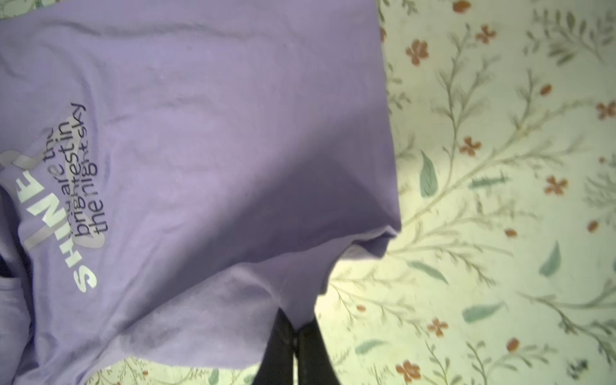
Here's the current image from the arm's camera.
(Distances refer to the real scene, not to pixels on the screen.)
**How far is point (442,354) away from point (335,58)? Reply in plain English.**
roughly 0.249 m

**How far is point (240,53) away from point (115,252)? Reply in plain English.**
roughly 0.242 m

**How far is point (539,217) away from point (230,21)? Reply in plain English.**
roughly 0.291 m

